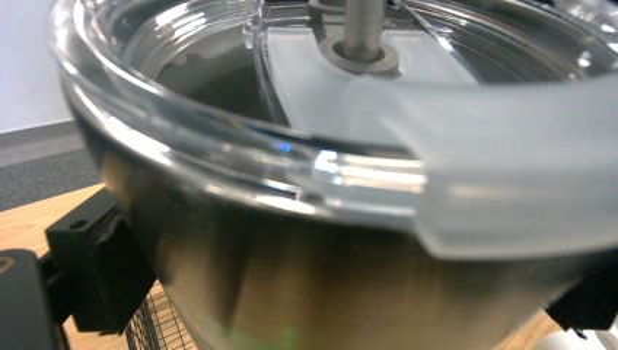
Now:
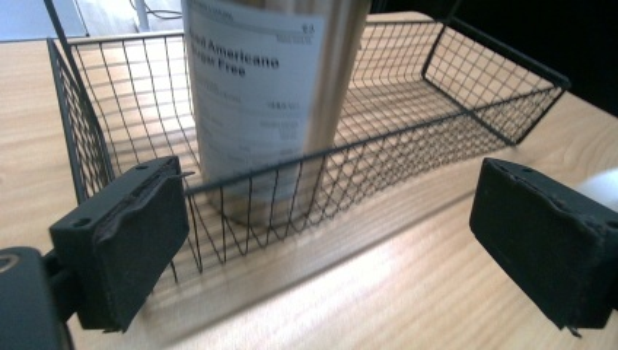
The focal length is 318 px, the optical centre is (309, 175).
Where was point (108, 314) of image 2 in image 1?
on the gripper
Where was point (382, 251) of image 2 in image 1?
out of view
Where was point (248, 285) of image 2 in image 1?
out of view
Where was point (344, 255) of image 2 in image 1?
out of view
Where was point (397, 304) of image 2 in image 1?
out of view
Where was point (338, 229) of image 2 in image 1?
out of view
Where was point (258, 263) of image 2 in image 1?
out of view
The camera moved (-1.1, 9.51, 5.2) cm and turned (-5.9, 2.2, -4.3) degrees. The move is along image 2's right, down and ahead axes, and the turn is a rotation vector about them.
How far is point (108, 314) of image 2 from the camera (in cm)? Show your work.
In image 1: it moves with the camera, so can't triangulate
Depth by eye ≈ 6.1 cm
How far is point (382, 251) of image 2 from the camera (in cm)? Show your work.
In image 1: out of view, so can't triangulate
Depth by eye ≈ 21.6 cm
